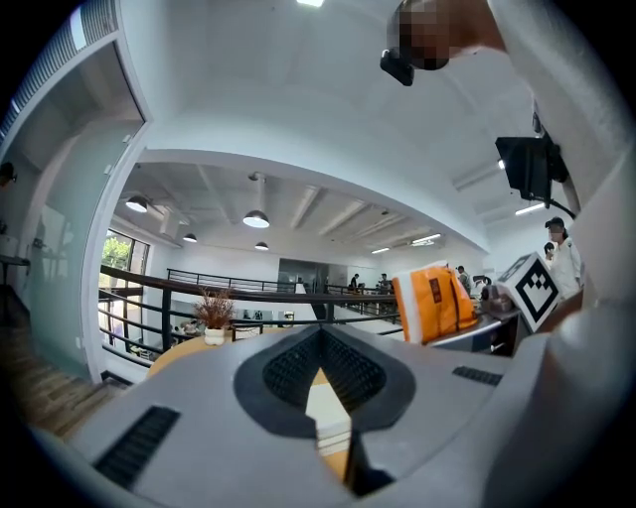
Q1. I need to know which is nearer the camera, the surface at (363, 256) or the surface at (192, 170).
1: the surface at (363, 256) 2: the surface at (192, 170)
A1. 2

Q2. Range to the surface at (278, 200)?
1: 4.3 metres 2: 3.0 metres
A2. 1

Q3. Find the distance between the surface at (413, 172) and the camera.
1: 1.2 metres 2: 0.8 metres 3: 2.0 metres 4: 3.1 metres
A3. 3

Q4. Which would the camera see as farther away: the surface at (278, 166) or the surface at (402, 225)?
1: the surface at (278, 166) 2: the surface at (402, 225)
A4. 2

